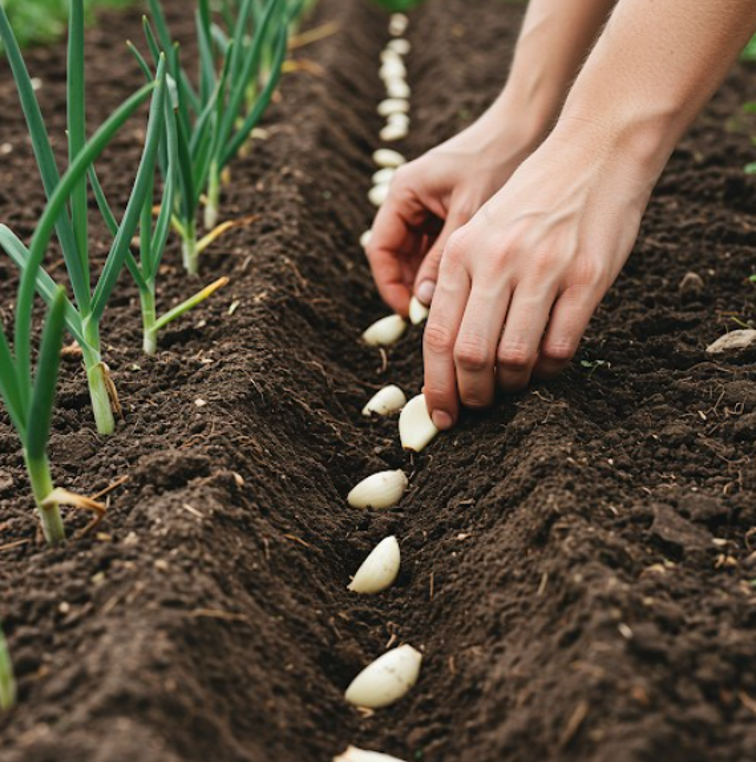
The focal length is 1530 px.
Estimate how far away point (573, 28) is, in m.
0.81
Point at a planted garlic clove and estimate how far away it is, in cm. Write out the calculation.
Pixel: (385, 678)
Edge pixels: (350, 702), (420, 653)
Apparent size = √((420 - 350)² + (702 - 653)²) = 85 px
Physical size ≈ 3.5 cm
Depth = focal length × physical size / apparent size = 1530 × 3.5 / 85 = 63.0 cm
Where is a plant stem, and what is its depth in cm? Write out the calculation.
Pixel: (98, 387)
Edge pixels: (88, 327), (106, 435)
Apparent size = √((106 - 88)² + (435 - 327)²) = 109 px
Physical size ≈ 5.1 cm
Depth = focal length × physical size / apparent size = 1530 × 5.1 / 109 = 71.6 cm
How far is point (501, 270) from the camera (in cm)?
66.1
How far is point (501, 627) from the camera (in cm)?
61.9
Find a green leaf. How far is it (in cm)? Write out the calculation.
Pixel: (134, 200)
Edge pixels: (97, 319), (164, 56)
Apparent size = √((164 - 97)² + (319 - 56)²) = 271 px
Physical size ≈ 12.2 cm
Depth = focal length × physical size / apparent size = 1530 × 12.2 / 271 = 68.9 cm
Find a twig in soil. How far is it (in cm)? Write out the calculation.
Pixel: (217, 615)
Edge pixels: (189, 612), (246, 619)
Apparent size = √((246 - 189)² + (619 - 612)²) = 57 px
Physical size ≈ 2.2 cm
Depth = focal length × physical size / apparent size = 1530 × 2.2 / 57 = 59.1 cm
